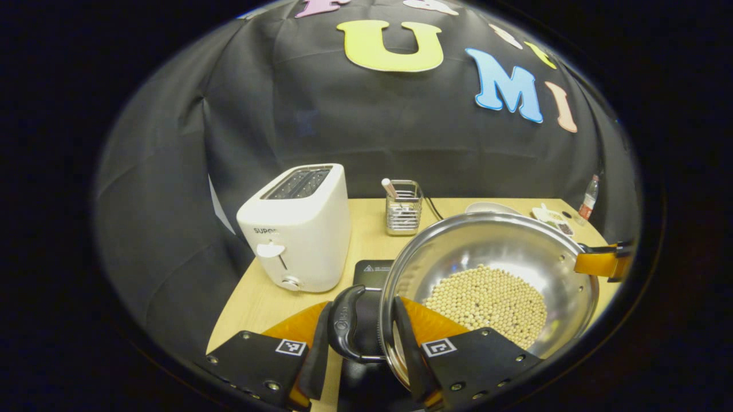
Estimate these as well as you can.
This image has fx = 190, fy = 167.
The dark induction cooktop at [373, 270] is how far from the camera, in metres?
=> approx. 0.257 metres
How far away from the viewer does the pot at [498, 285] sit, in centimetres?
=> approx. 18.0 centimetres
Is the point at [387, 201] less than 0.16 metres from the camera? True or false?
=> false
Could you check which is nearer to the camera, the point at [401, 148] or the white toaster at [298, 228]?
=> the white toaster at [298, 228]
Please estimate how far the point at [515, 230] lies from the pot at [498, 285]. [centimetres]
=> approx. 9.6 centimetres
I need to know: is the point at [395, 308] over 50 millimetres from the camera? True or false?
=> true
